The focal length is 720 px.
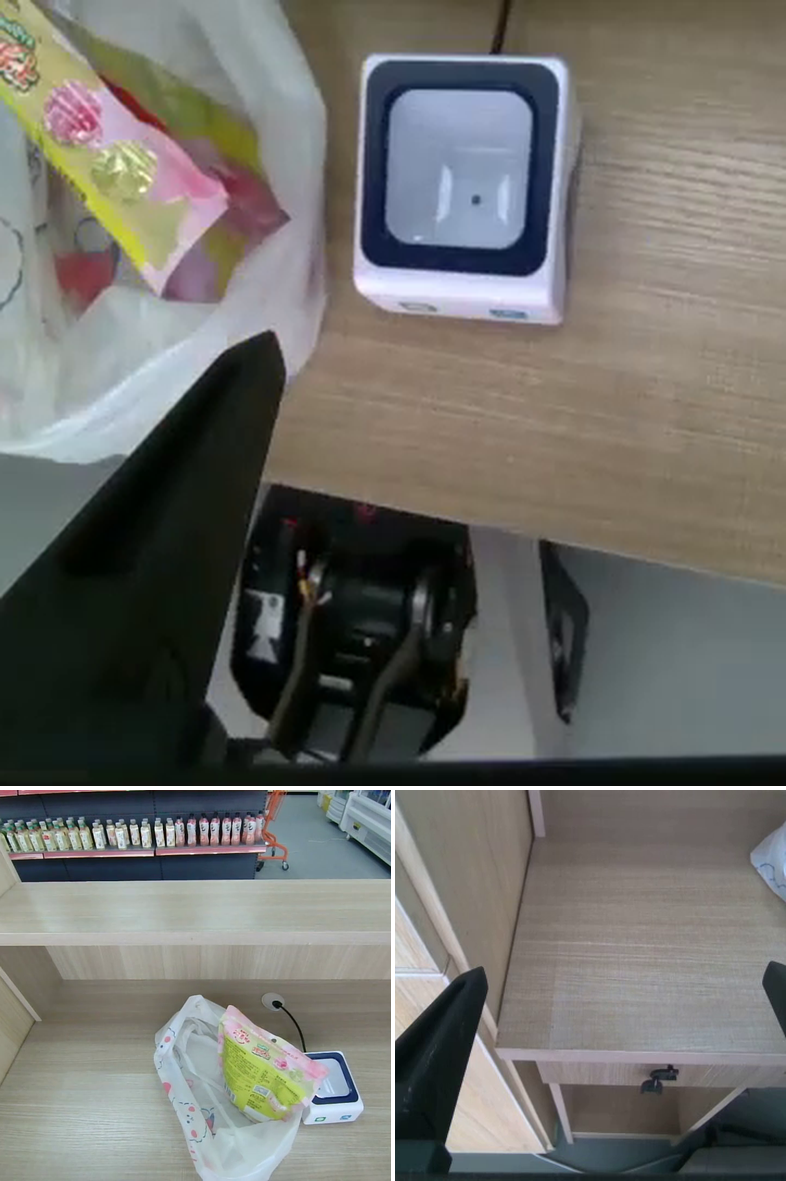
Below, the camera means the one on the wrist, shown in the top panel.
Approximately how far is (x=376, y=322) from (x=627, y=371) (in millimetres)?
135

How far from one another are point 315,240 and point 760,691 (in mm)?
945

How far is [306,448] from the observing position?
397 mm

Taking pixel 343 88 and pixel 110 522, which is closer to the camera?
pixel 110 522

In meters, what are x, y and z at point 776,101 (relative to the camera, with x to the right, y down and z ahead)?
(0.190, -0.146, 0.327)

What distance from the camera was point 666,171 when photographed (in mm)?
342

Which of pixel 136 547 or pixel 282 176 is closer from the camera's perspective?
pixel 136 547

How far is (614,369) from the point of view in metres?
0.349

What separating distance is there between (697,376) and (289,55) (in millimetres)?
264

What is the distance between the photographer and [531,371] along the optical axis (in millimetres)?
361

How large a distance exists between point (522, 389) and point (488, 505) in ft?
0.206

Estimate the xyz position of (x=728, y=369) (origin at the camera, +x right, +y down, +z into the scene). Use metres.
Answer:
(0.167, -0.011, 0.333)

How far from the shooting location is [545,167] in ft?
0.975

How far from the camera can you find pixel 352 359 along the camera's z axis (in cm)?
38.9

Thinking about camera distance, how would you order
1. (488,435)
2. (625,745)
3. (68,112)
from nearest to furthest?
(68,112) → (488,435) → (625,745)

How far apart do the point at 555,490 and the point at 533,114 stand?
18.1 centimetres

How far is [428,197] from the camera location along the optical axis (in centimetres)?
31.1

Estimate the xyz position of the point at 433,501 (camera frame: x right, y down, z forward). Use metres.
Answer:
(0.023, 0.057, 0.375)

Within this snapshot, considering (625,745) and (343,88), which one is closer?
(343,88)

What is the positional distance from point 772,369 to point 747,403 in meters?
0.020

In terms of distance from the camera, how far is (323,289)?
390 millimetres

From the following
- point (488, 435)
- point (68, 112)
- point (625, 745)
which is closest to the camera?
point (68, 112)

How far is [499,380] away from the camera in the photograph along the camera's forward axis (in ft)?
1.202
